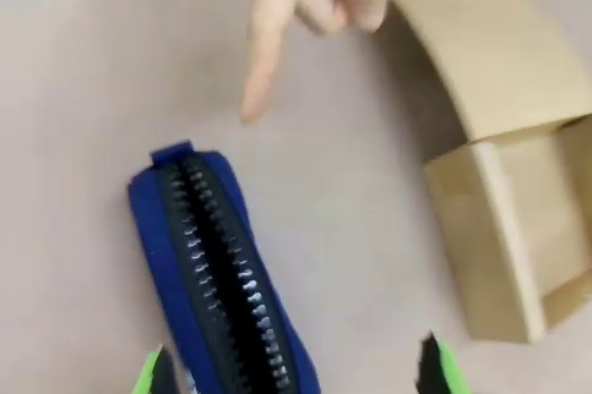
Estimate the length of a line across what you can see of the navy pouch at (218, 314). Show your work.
True span ~ 6.8 cm
Endpoints: (173, 334), (274, 292)
Span in pixels = sqrt((274 - 173)**2 + (334 - 292)**2) = 109 px
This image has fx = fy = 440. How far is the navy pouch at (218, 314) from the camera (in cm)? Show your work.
Distance from the camera = focal length * true span / span in pixels = 440 * 6.8 / 109 = 27.4 cm
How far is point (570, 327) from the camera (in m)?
0.45
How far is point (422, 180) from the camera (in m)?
0.42
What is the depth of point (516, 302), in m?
0.33
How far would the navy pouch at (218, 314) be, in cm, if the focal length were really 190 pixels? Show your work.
Distance from the camera = focal length * true span / span in pixels = 190 * 6.8 / 109 = 11.9 cm
